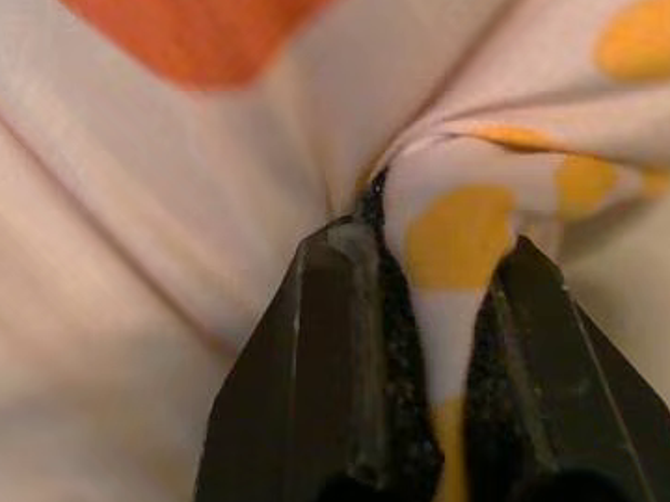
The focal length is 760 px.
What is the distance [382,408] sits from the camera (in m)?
0.06

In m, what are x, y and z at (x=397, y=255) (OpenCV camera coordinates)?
(0.006, 0.000, 0.074)

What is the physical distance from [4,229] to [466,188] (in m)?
0.06

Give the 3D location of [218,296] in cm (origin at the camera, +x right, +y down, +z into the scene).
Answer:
(-1.4, 0.6, 9.3)

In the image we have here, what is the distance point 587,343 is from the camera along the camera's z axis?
69 mm

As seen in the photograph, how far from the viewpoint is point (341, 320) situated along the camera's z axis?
0.07m

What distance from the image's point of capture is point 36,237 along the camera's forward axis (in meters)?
0.10

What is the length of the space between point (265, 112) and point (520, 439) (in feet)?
0.14

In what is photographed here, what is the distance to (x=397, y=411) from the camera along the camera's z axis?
0.212 ft

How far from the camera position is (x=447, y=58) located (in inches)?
3.16

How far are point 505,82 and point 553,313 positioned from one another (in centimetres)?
2.5

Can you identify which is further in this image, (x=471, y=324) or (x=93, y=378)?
(x=93, y=378)

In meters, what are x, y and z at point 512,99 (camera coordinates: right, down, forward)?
(0.019, -0.016, 0.078)

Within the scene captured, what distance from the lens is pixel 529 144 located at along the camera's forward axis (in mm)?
77

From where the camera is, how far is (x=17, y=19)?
87 millimetres

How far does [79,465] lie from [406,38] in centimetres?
6.3

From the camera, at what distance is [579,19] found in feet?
0.25

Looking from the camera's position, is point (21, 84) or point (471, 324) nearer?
point (471, 324)

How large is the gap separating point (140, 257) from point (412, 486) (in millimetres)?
46

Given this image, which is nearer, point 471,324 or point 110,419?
point 471,324

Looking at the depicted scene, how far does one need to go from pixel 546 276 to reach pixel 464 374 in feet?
0.04
